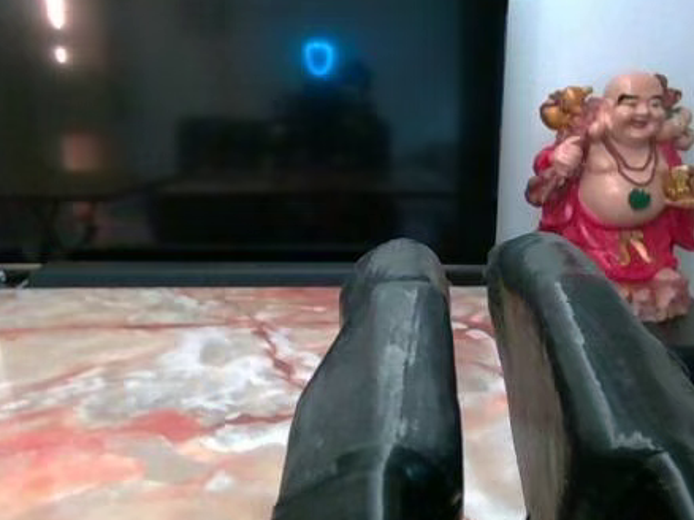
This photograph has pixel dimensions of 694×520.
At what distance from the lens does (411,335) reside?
7.0 cm

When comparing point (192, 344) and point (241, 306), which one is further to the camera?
point (241, 306)

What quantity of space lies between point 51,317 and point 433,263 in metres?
0.773

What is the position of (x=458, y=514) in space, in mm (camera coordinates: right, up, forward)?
(12, -28, 68)

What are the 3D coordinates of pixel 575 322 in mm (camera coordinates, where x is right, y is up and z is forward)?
(25, -7, 69)

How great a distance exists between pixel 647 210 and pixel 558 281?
117.4 centimetres

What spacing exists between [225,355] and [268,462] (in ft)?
0.679

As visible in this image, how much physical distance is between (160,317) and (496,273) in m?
0.708

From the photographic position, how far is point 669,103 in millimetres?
1159

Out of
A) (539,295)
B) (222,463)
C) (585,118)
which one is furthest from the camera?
(585,118)

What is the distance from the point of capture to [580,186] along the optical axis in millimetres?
1163

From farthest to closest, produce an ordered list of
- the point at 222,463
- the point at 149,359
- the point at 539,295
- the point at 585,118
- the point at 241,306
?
the point at 585,118
the point at 241,306
the point at 149,359
the point at 222,463
the point at 539,295

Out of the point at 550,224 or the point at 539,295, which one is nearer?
the point at 539,295

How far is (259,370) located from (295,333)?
10.1 cm

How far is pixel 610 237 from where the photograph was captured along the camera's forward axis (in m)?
1.159

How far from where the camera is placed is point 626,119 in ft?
3.722

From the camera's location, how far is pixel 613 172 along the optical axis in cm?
114.2

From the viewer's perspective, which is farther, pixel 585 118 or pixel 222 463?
pixel 585 118

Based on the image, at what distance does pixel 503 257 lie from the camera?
93 mm

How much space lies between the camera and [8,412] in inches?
20.66

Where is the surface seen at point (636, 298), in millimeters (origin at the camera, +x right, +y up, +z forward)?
(534, -73, 1150)

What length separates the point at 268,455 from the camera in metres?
0.448

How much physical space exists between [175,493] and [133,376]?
20.5 centimetres
